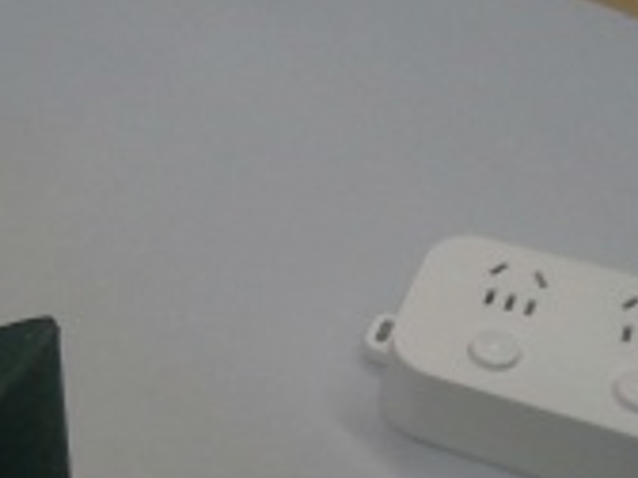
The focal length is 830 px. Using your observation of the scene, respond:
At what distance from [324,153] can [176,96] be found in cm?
8.6

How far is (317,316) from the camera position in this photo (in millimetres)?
295

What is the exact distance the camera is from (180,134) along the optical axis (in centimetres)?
38.4

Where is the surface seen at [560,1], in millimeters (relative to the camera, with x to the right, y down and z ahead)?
(140, -137, 502)

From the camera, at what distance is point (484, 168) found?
0.370 metres

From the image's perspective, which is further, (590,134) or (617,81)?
(617,81)

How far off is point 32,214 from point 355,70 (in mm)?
185

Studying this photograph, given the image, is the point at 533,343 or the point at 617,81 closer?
the point at 533,343

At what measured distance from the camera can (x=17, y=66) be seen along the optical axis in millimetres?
430

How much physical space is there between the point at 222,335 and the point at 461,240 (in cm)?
8.8

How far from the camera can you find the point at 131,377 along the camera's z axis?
269 millimetres

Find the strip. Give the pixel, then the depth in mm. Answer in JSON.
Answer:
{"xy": [613, 369], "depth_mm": 237}

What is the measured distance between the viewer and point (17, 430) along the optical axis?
0.079 meters

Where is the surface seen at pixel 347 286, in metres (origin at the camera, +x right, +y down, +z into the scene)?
(0.010, 0.018, 0.308)

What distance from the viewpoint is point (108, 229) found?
32.9 centimetres

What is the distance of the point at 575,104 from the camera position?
412 mm

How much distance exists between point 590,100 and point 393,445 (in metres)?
0.234

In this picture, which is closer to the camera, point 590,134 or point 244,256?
point 244,256
